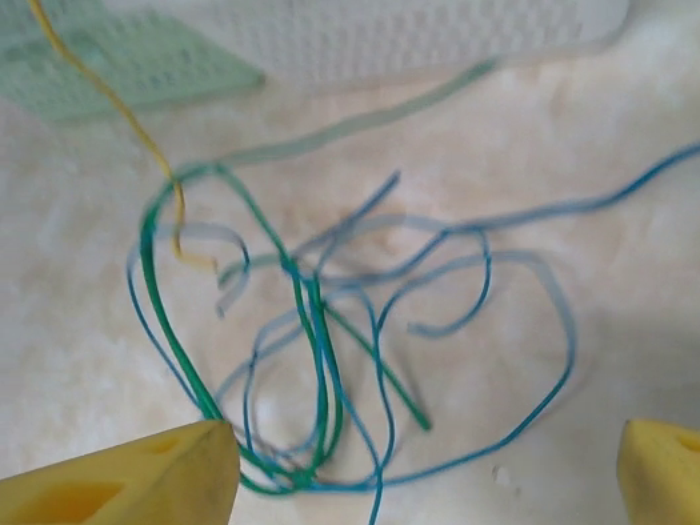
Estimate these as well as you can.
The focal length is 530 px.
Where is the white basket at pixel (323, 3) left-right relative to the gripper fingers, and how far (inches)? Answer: left: 1.7 inches
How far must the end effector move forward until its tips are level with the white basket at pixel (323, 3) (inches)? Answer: 7.0 inches
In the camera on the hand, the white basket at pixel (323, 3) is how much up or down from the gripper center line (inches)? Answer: up: 2.7 inches
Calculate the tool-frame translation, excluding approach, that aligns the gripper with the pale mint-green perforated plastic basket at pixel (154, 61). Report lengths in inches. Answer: left: 6.7 inches and up: 1.4 inches
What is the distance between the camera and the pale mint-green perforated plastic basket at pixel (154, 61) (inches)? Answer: 12.9 inches
